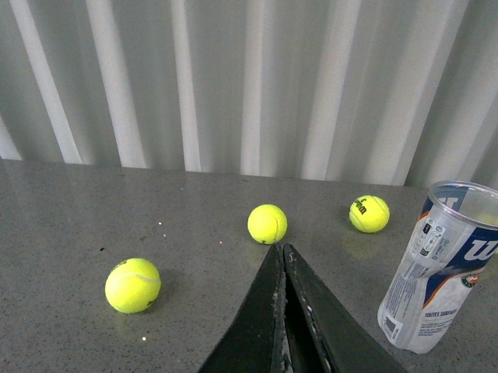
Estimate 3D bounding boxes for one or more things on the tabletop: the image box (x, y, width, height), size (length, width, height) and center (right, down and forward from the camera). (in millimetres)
- yellow tennis ball: [105, 258, 56, 56]; [59, 47, 65]; [-143, 135, 390] mm

